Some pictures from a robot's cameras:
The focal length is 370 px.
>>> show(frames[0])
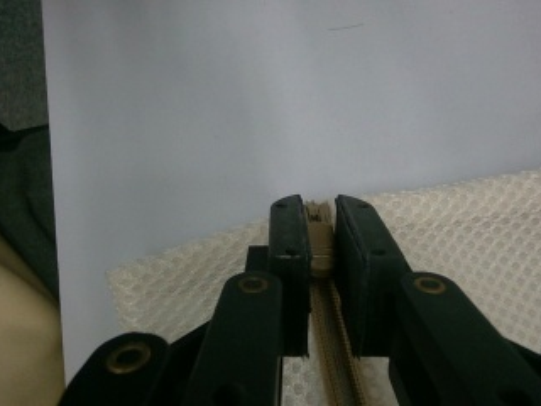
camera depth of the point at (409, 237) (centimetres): 10
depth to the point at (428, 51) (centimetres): 13
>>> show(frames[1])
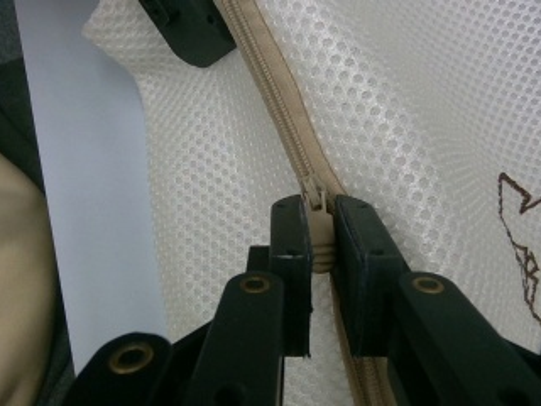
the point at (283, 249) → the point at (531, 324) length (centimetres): 10
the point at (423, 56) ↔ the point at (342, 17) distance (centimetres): 5
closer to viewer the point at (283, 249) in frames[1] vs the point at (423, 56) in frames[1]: point at (283, 249) in frames[1]
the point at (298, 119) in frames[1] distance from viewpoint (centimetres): 10
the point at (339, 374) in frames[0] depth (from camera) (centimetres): 8
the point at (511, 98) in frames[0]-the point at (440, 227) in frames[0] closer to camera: point at (440, 227) in frames[0]
